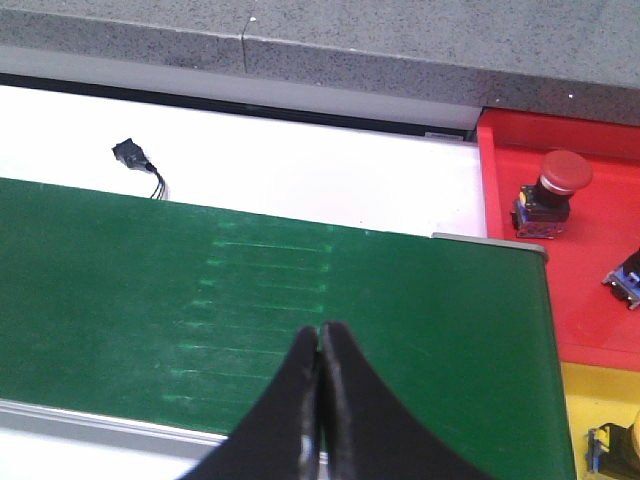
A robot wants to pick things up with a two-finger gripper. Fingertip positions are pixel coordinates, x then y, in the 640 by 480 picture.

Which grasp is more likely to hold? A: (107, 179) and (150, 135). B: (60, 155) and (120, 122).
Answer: A

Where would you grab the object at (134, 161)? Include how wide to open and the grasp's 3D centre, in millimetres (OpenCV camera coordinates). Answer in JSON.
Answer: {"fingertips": [[115, 173], [155, 150]], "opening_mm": 42, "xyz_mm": [-172, -62, 451]}

